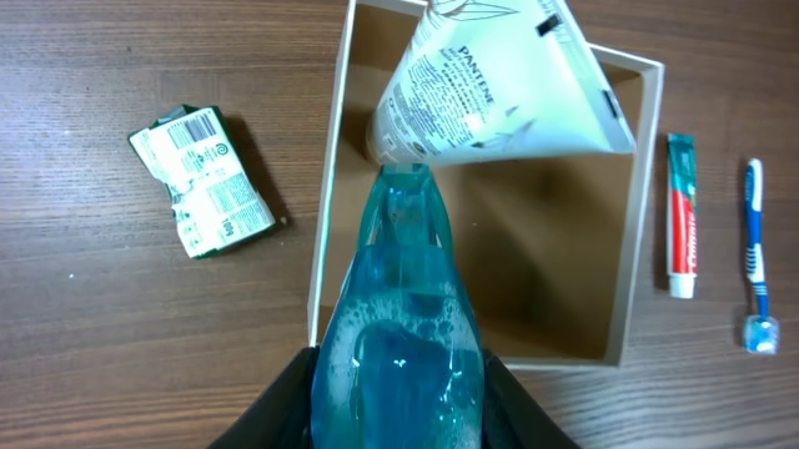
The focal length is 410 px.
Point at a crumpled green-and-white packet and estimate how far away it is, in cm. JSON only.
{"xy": [204, 181], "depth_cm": 25.1}
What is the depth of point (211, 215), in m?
0.25
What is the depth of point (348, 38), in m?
0.20
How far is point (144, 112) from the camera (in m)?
0.27
